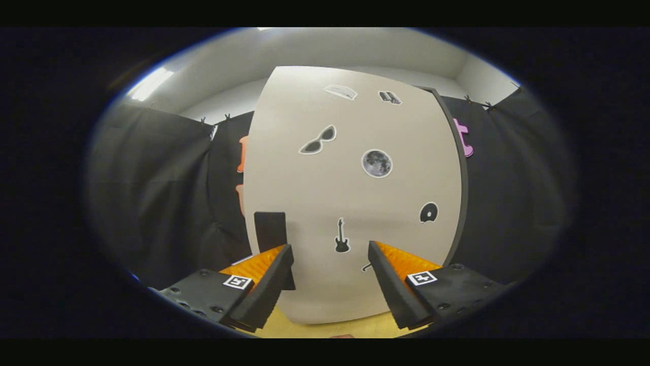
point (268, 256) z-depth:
12.9 centimetres
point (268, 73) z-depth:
148.3 centimetres
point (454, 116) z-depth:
64.2 centimetres
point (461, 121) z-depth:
62.8 centimetres
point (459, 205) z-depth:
25.6 centimetres
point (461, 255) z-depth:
60.1 centimetres
